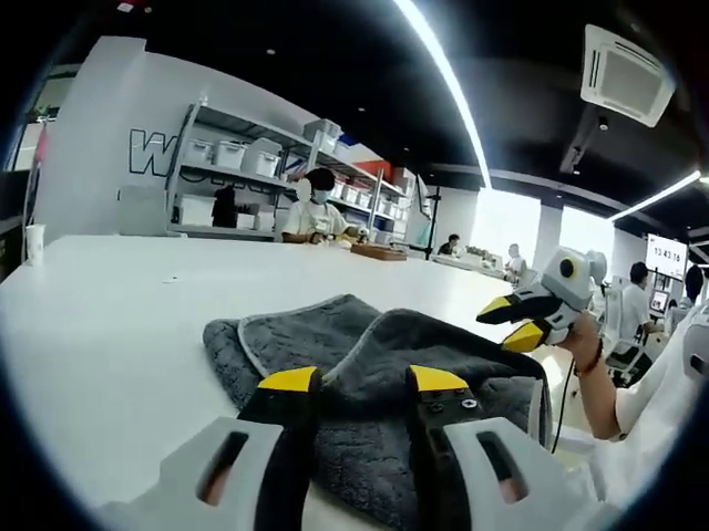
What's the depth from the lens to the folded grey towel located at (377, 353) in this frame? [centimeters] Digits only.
22.7
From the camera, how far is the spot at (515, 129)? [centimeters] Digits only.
247.8
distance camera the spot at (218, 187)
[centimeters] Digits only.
226.3
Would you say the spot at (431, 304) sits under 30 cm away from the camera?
nope
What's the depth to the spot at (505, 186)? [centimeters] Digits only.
435.2
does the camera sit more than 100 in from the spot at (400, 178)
yep
